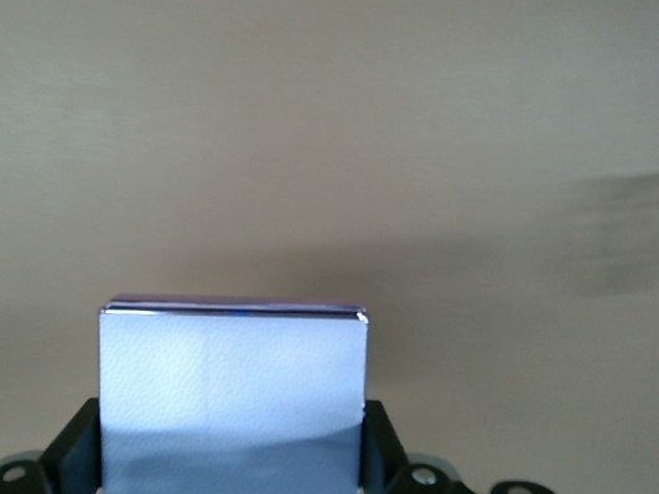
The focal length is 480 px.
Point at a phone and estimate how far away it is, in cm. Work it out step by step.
Pixel: (233, 396)
Edges: (100, 417), (362, 417)
Span in the image = 362 − 100 = 262 px
True span ≈ 7.4 cm
Distance = focal length × true span ÷ span in the image = 480 × 7.4 ÷ 262 = 13.6 cm
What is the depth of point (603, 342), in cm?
42.6
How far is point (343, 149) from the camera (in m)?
0.378
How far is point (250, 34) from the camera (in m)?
0.360
